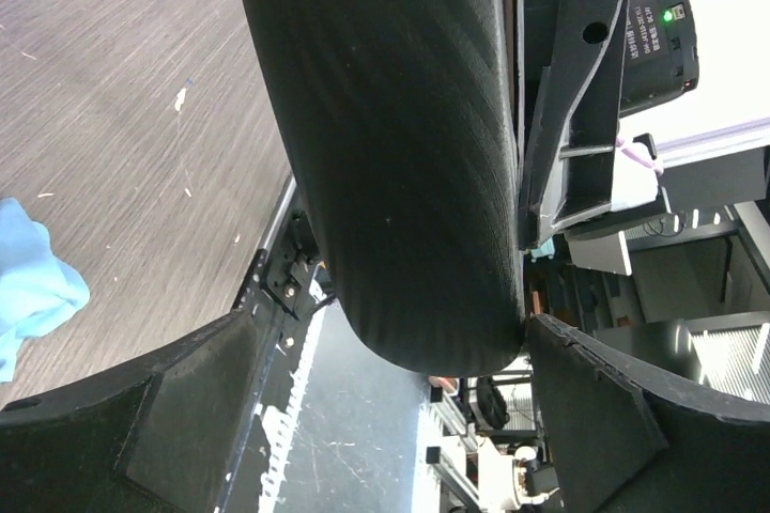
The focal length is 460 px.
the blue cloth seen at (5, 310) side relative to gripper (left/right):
Left.
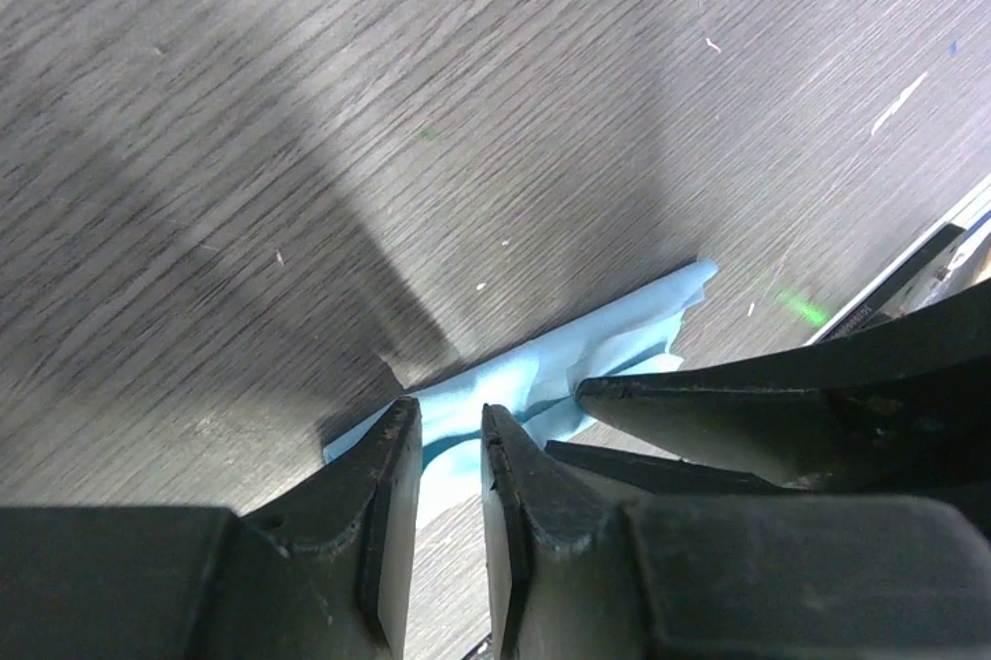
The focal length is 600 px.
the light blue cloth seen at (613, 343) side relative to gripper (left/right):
Right.
